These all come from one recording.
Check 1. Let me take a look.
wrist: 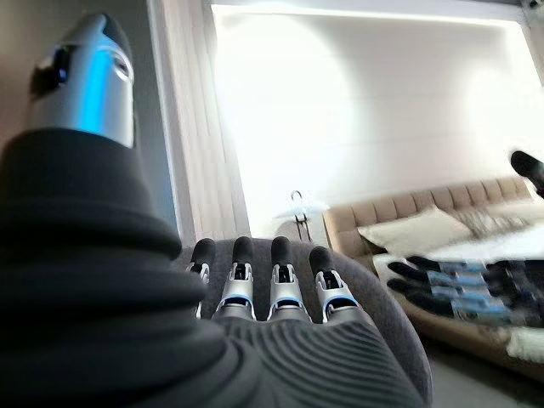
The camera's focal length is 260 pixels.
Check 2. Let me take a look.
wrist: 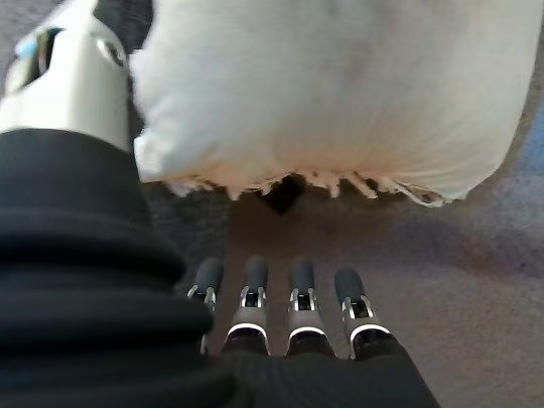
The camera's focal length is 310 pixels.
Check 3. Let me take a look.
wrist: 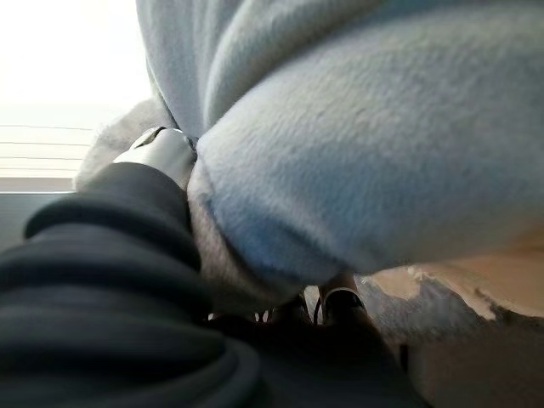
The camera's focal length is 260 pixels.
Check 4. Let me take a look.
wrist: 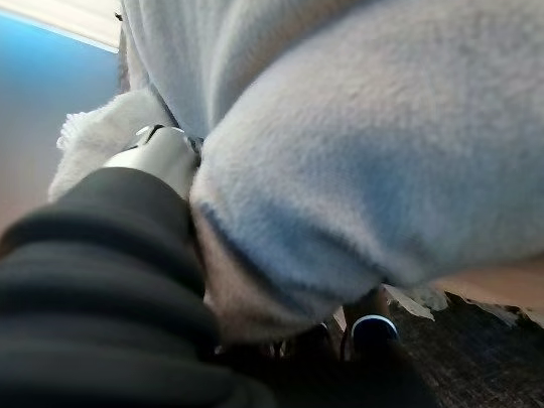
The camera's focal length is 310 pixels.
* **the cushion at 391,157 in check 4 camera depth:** 0.051 meters
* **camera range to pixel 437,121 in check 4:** 0.048 meters
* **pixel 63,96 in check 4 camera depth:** 0.429 meters
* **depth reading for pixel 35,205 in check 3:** 0.670 meters
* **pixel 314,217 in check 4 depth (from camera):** 0.056 meters
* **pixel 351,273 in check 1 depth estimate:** 0.656 meters
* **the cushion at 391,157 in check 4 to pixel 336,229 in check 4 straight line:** 0.015 meters
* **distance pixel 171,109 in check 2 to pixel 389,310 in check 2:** 0.361 meters
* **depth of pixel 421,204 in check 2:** 0.374 meters
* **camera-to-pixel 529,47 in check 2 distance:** 0.285 meters
